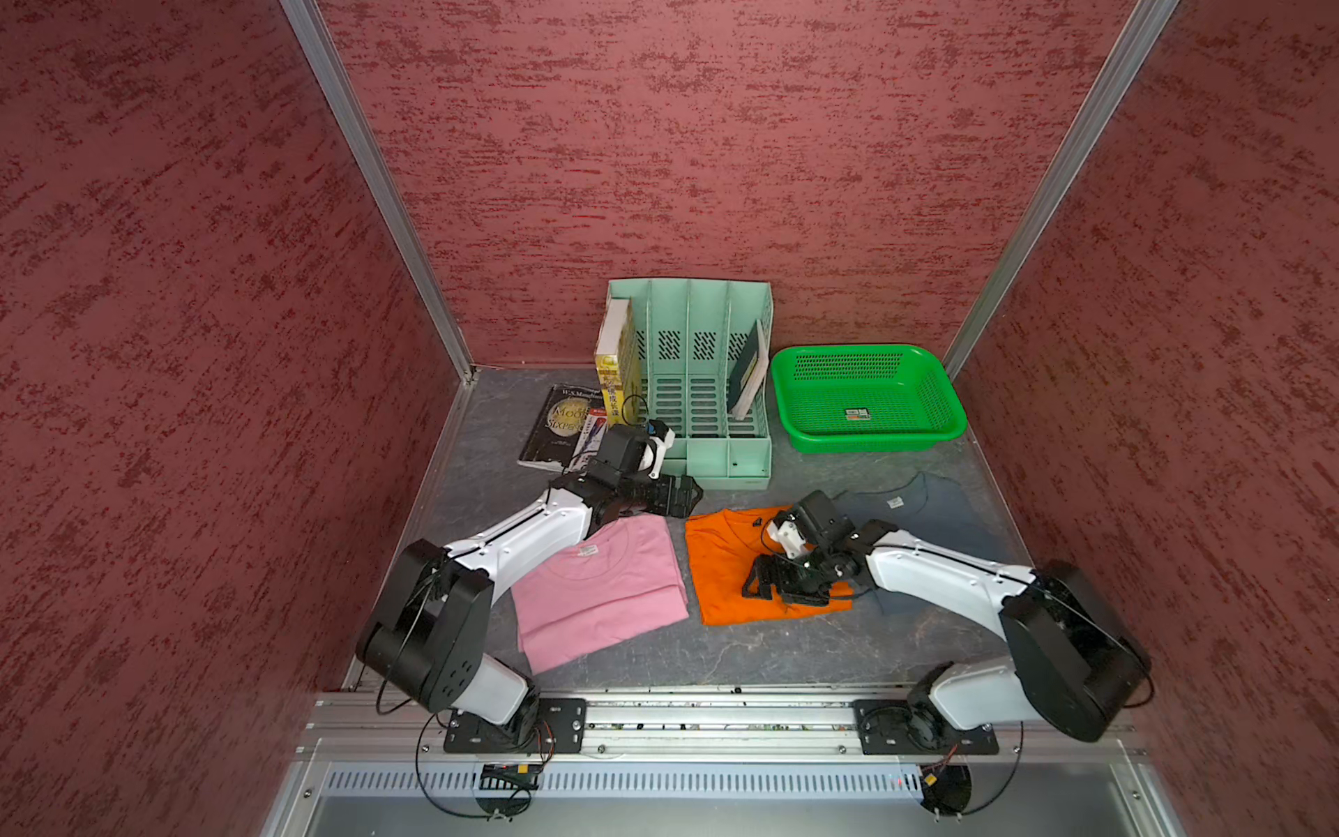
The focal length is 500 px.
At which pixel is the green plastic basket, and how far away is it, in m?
(828, 400), 1.171 m
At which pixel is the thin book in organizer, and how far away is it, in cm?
(749, 375), 103.1 cm
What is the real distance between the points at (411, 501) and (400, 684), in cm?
69.0
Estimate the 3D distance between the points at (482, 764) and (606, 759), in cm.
17.8
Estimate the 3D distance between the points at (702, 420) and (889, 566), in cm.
60.6
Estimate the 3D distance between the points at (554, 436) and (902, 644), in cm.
76.0
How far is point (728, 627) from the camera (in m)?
0.849
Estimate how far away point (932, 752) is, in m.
0.726
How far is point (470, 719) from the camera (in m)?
0.755
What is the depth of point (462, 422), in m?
1.142
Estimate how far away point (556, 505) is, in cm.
59.5
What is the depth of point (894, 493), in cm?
100.0
